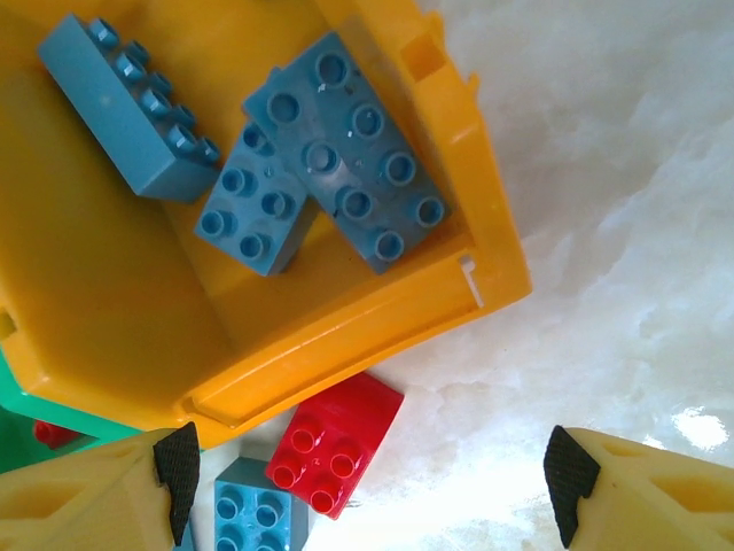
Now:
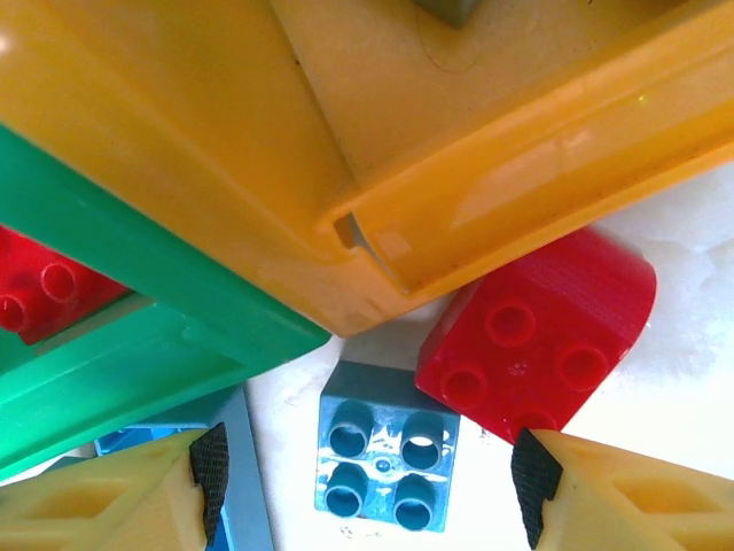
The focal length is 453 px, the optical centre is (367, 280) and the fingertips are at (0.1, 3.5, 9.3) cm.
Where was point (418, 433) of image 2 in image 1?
[265, 504]
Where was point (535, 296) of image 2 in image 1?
[322, 421]
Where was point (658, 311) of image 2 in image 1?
[416, 428]
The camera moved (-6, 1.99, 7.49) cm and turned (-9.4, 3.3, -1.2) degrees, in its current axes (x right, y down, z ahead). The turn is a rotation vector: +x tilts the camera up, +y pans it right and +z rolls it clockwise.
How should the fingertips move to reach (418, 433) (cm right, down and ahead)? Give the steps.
Match in image 1: (265, 504)
Lens distortion: small
Corrected for the turn = (265, 504) rotated by (9.4, -3.3, 1.2) degrees = (241, 418)
Shift in x = 241 − 418 = -177 px
Pixels from centre = 241 − 367 = -126 px
Depth = (focal length × move right − pixels from centre × move ahead) / shift = (453 × (-6) − (-126) × 7.49) / (-177) = (-2718 − (-943.74)) / (-177) = -1774.26 / (-177) = 10.0 cm
Right of the camera = (x − centre x) × depth / focal length = (418 − 367) × 10.0 / 453 = 1.1 cm
Down from the camera = (y − centre y) × depth / focal length = (433 − 280) × 10.0 / 453 = 3.4 cm
Offset = (right, down, depth) − fingertips = (1.1, 3.4, 10.0) − (0.1, 3.5, 9.3) = (1.0, -0.1, 0.7) cm
Between the fingers? maybe
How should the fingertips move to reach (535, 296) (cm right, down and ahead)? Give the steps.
Match in image 1: (322, 421)
Lens distortion: small
Corrected for the turn = (322, 421) rotated by (9.4, -3.3, 1.2) degrees = (295, 342)
Shift in x = 295 − 535 = -240 px
Pixels from centre = 295 − 367 = -72 px
Depth = (focal length × move right − pixels from centre × move ahead) / shift = (453 × (-6) − (-72) × 7.49) / (-240) = (-2718 − (-539.28)) / (-240) = -2178.72 / (-240) = 9.1 cm
Right of the camera = (x − centre x) × depth / focal length = (535 − 367) × 9.1 / 453 = 3.4 cm
Down from the camera = (y − centre y) × depth / focal length = (296 − 280) × 9.1 / 453 = 0.3 cm
Offset = (right, down, depth) − fingertips = (3.4, 0.3, 9.1) − (0.1, 3.5, 9.3) = (3.3, -3.2, -0.2) cm
Between the fingers? no
